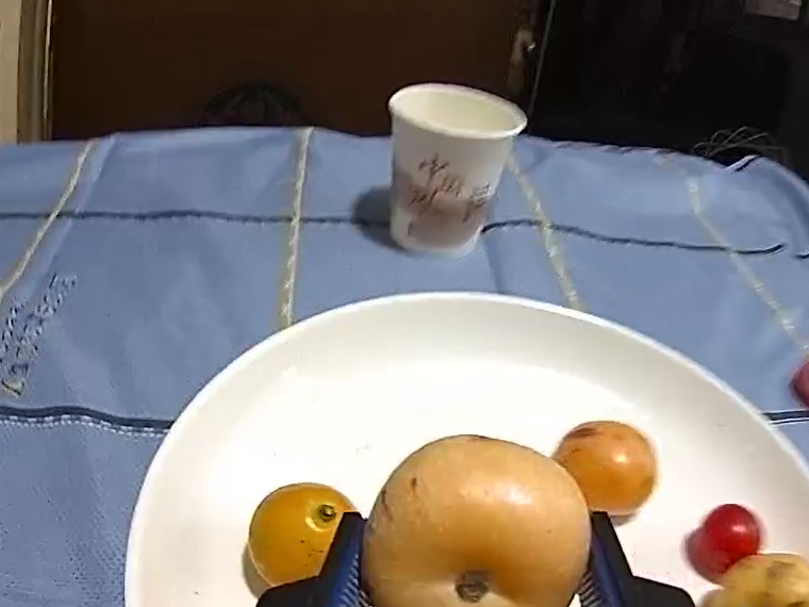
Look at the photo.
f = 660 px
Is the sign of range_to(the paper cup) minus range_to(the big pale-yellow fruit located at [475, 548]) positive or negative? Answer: positive
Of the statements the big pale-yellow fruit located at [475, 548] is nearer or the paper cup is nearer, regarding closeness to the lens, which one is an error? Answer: the paper cup is nearer
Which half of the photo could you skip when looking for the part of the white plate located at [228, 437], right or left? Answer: right
